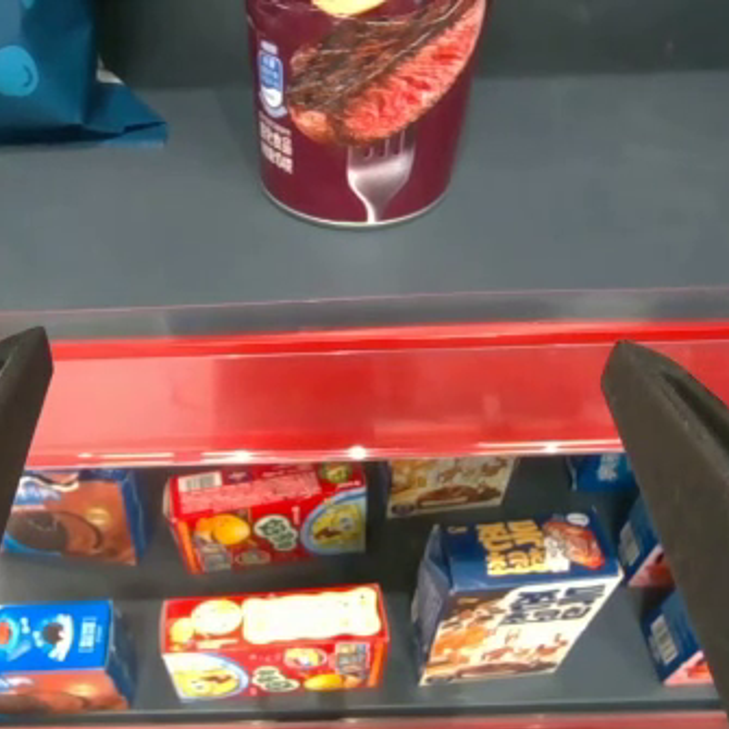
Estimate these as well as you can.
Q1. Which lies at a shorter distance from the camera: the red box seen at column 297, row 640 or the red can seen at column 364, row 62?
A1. The red can.

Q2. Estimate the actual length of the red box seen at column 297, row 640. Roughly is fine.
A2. About 144 millimeters.

